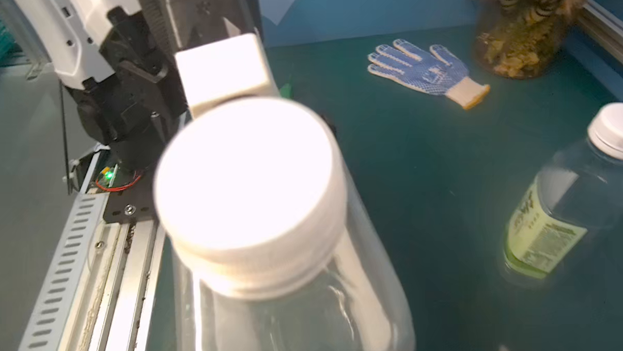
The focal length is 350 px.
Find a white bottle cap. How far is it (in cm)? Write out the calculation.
Location: (249, 179)
Endpoints: (211, 110), (302, 285)
Size in pixels = √((302 − 211)² + (285 − 110)²) = 197 px
Actual size ≈ 4.1 cm
Distance from the camera = focal length × actual size ÷ size in pixels = 350 × 4.1 ÷ 197 = 7.3 cm
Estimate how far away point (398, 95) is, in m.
0.609
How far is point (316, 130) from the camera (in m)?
0.074
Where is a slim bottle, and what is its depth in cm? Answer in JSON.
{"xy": [576, 198], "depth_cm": 28.5}
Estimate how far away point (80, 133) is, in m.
0.565
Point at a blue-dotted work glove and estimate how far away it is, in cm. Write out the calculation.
Location: (427, 73)
Endpoints: (376, 49), (488, 89)
Size in pixels = √((488 − 376)² + (89 − 49)²) = 119 px
Actual size ≈ 22.7 cm
Distance from the camera = focal length × actual size ÷ size in pixels = 350 × 22.7 ÷ 119 = 66.8 cm
